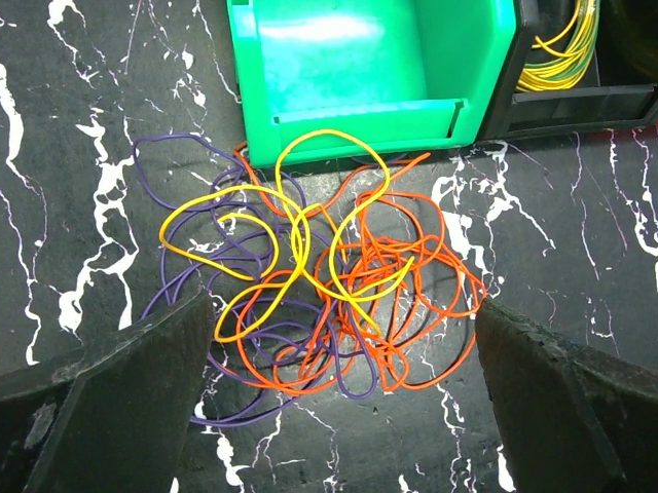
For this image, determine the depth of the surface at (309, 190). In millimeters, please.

254 mm

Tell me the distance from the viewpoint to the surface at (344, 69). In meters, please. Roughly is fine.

0.25 m

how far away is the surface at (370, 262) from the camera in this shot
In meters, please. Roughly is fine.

0.26 m

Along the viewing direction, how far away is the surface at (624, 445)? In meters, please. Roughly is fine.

0.07 m

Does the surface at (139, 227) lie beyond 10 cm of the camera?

Yes

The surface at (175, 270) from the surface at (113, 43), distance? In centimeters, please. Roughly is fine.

12 cm

